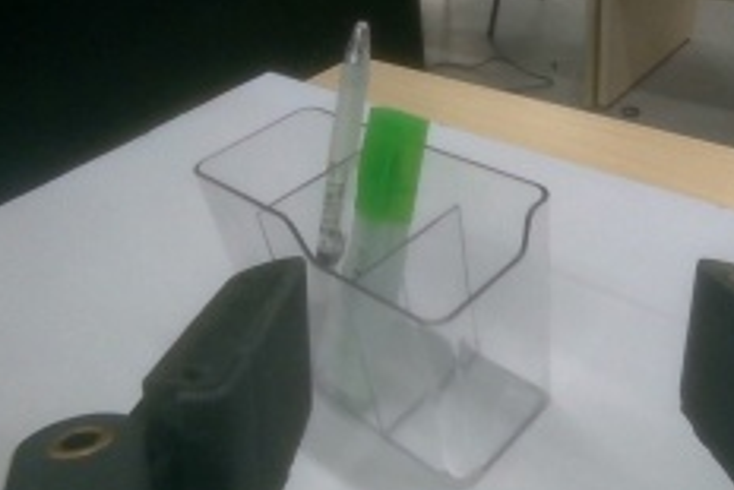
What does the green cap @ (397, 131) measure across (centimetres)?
The green cap @ (397, 131) is roughly 2.1 centimetres across.
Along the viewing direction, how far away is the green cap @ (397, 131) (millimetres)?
In this image, the depth of the green cap @ (397, 131) is roughly 251 millimetres.
